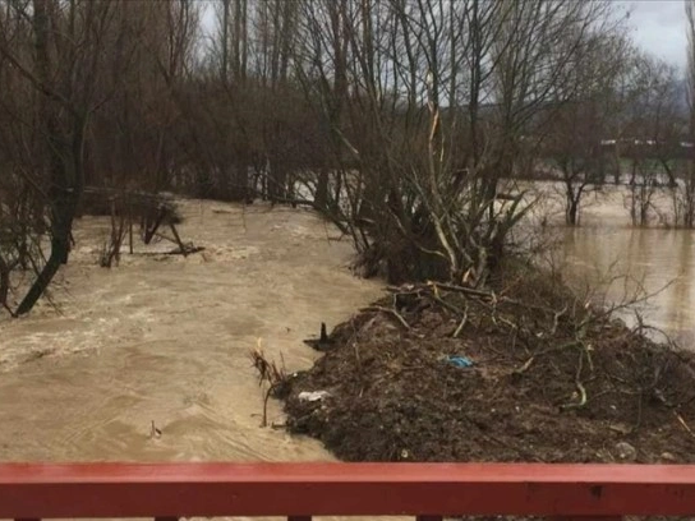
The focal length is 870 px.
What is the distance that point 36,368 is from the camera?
26.1 ft

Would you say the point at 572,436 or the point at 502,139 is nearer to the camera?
the point at 572,436

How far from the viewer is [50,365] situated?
807cm

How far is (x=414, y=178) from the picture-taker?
40.9 ft

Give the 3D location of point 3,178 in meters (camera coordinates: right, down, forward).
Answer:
(-4.34, -1.04, 11.15)

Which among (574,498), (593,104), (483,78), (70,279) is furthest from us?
(593,104)

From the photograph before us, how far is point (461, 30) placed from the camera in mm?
14479

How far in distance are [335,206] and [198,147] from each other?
34.1ft

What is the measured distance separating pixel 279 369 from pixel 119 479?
20.5ft

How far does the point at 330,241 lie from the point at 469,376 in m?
11.9

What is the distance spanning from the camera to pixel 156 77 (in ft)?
75.5

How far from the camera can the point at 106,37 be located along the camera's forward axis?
38.8 feet

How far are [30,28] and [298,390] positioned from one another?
18.2 feet

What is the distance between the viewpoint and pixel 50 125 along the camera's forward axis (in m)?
10.1

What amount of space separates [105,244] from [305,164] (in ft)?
22.8

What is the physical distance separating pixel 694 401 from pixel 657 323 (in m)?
4.82

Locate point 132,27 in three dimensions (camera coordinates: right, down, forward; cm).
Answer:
(-324, -351, 1322)

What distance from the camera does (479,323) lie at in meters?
8.50

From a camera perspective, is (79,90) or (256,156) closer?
(79,90)

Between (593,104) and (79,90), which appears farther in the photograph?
(593,104)

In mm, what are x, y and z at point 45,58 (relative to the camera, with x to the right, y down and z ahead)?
(-3236, -2170, 9448)

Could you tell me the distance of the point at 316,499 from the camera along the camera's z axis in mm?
1817

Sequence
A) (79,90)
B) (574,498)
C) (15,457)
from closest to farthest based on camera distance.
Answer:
(574,498)
(15,457)
(79,90)
